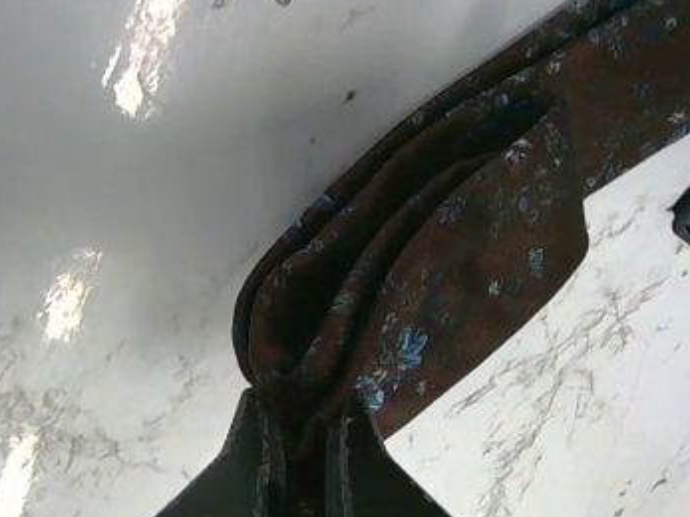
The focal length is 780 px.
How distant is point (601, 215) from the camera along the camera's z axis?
22.7cm

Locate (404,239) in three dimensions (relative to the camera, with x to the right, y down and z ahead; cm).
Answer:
(1.1, -0.3, 14.9)

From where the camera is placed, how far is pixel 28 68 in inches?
5.37

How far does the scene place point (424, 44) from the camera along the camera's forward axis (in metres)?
0.172

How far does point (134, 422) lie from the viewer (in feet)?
0.603

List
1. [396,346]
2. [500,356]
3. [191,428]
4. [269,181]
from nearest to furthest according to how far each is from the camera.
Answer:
[396,346]
[269,181]
[191,428]
[500,356]

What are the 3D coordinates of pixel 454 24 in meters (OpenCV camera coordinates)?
(0.024, -0.050, 0.173)

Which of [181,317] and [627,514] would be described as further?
[627,514]

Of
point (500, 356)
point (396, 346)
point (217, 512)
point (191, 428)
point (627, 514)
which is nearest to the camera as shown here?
point (217, 512)

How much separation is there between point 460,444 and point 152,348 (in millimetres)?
116

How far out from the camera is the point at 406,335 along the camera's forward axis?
0.491 feet

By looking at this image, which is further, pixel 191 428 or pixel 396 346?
pixel 191 428

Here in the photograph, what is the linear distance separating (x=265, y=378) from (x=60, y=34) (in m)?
0.070

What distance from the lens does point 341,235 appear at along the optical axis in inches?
6.29

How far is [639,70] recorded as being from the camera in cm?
18.9

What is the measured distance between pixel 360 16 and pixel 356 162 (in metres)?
0.032

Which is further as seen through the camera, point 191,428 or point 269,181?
point 191,428

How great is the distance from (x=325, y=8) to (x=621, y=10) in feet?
0.241

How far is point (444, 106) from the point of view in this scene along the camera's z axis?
0.179 m

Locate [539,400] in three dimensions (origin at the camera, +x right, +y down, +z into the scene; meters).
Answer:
(0.064, 0.047, 0.258)

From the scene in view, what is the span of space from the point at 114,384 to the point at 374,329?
2.71 inches

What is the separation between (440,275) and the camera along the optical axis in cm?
15.2
